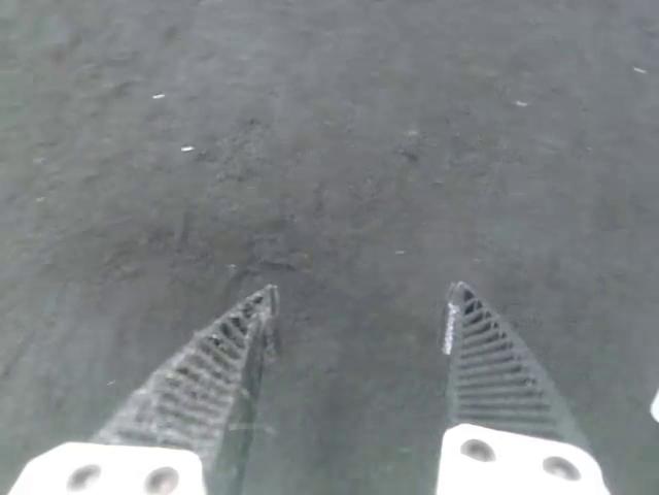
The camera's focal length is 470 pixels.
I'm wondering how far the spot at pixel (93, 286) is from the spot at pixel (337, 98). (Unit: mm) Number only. 111
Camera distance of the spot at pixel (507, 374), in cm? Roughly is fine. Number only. 10
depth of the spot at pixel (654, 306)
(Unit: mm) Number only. 162
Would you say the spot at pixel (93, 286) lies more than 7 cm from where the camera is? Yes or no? yes
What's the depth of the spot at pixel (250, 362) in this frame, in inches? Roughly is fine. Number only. 4
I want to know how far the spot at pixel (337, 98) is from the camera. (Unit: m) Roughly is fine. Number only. 0.17
